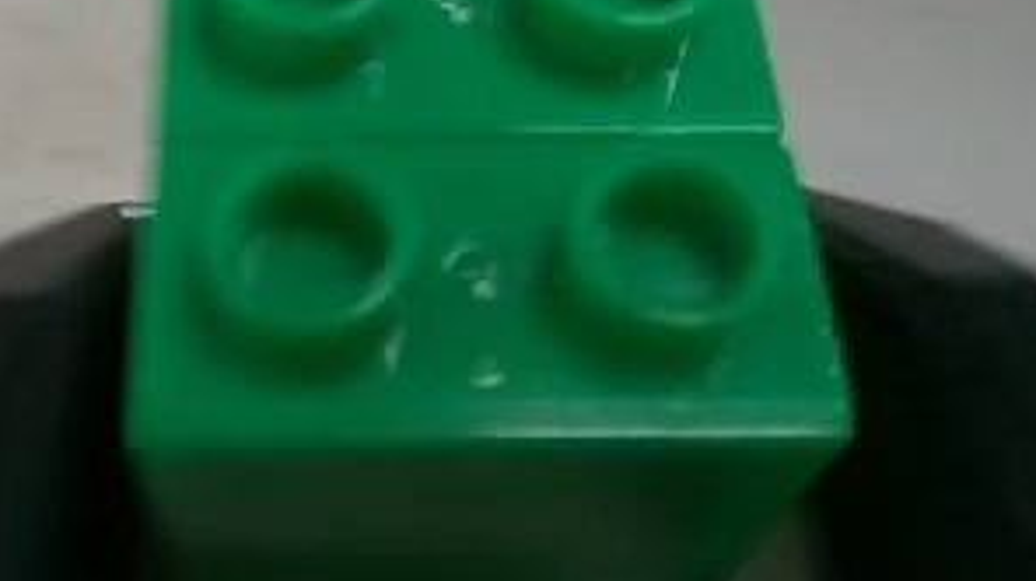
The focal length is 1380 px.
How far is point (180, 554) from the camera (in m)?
0.078
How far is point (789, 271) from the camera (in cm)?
7.4
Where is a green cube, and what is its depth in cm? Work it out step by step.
Pixel: (488, 362)
Opposite edges: (138, 271), (817, 271)
Apparent span = 817 − 138 = 679 px
Real span ≈ 3.6 cm
Distance from the camera = focal length × real span ÷ apparent span = 1380 × 3.6 ÷ 679 = 7.3 cm
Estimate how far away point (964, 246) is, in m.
0.088
